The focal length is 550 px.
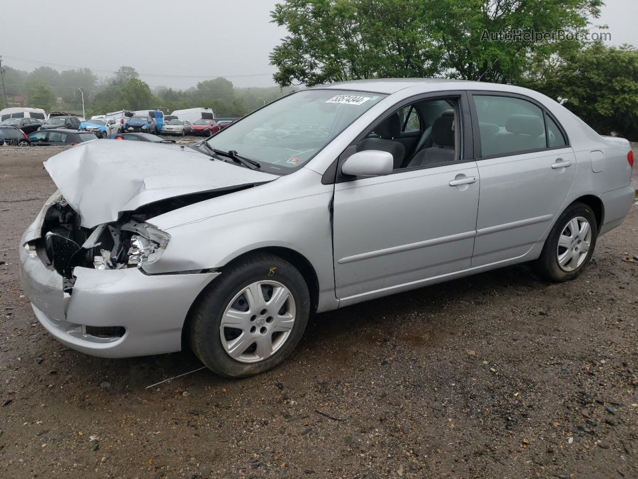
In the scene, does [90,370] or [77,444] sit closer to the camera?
[77,444]

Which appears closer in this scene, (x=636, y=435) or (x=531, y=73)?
(x=636, y=435)

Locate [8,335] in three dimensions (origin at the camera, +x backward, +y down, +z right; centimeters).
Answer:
(-353, 61, -199)

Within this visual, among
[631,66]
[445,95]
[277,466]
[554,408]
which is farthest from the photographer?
[631,66]

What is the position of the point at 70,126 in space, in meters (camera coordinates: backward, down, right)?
(-32.77, -6.69, -14.80)

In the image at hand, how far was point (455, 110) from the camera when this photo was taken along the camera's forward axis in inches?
153

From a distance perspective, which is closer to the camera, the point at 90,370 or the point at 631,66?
the point at 90,370

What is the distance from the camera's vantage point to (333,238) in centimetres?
316

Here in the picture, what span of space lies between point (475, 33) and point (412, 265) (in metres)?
21.4

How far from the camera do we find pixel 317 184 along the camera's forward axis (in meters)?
3.14

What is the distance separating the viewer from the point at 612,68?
28.4 metres

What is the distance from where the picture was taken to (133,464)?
239cm

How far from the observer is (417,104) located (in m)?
3.85

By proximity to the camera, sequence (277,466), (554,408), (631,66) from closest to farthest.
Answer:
1. (277,466)
2. (554,408)
3. (631,66)

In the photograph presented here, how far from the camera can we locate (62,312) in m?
2.72

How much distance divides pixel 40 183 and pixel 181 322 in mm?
9259

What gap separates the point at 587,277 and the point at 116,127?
35.2 metres

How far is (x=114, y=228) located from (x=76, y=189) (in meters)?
0.36

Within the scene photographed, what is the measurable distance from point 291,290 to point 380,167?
84 cm

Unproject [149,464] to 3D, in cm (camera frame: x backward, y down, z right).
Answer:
(-240, 98, -74)

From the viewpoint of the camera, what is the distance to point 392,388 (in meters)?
3.03

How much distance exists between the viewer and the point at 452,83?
155 inches

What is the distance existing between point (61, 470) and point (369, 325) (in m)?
2.10
